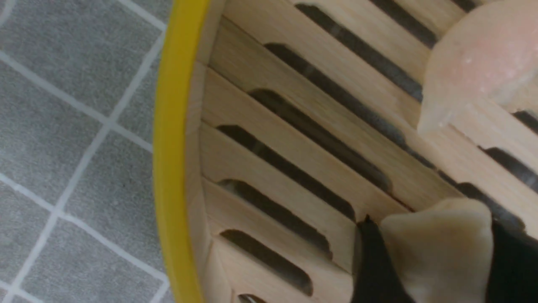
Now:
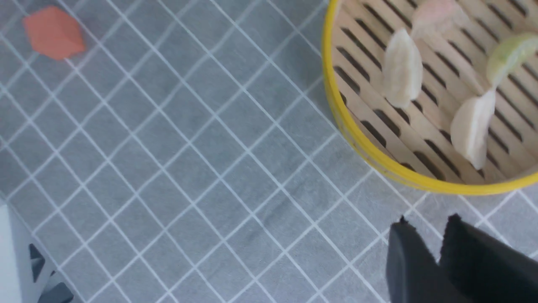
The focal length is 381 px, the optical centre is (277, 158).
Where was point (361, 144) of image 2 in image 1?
out of view
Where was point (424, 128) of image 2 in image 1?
out of view
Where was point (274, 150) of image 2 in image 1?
out of view
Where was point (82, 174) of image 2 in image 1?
out of view
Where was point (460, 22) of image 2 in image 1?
out of view
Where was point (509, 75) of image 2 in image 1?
out of view
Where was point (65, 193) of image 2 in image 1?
out of view
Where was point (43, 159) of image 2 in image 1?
out of view
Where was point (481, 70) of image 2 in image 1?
out of view
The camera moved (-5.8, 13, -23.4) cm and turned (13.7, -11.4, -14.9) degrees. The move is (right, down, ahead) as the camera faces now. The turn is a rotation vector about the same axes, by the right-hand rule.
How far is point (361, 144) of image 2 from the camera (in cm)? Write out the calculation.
In image 1: out of view, so can't triangulate
Depth ≈ 30.1 cm
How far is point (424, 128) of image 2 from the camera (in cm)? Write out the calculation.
In image 1: out of view, so can't triangulate
Depth ≈ 32.9 cm
